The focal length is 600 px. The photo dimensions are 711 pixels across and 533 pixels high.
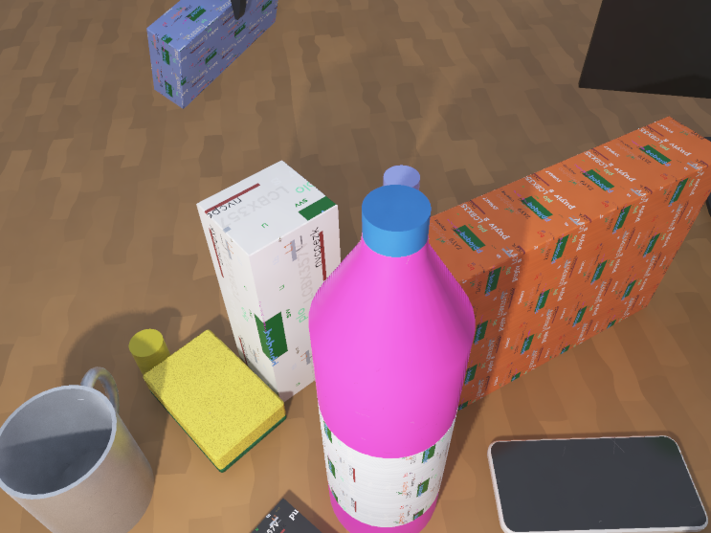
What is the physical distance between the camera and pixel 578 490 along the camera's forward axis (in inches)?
18.97

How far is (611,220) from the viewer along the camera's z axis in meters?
0.44

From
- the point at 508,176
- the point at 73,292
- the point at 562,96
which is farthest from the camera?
the point at 562,96

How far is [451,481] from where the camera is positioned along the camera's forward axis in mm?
496

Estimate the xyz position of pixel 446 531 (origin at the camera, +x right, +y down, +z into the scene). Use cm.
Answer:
(7.1, 20.6, 47.0)

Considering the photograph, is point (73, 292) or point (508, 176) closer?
point (73, 292)

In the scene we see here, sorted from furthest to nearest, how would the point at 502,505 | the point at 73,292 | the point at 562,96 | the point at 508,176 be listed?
the point at 562,96, the point at 508,176, the point at 73,292, the point at 502,505

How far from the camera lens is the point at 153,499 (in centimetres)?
49.0

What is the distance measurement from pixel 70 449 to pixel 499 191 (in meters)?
0.40

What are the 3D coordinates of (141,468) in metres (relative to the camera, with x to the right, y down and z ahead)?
(-0.167, 0.157, 0.468)

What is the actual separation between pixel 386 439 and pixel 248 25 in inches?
20.91

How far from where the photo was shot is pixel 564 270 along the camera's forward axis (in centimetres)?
45.4

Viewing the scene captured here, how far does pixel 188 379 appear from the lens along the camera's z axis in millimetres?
531

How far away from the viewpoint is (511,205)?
0.43 m

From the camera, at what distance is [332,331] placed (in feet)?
0.97

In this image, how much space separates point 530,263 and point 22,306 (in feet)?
1.69

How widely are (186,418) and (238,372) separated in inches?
2.32

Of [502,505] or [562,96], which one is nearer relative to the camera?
[502,505]

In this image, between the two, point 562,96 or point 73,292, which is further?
point 562,96

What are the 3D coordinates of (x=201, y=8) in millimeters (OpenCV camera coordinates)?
(-158, -264, 611)

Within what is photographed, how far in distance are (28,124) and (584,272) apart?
76.7 centimetres

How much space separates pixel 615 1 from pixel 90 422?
24.45 inches

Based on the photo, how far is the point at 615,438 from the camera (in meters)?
0.51
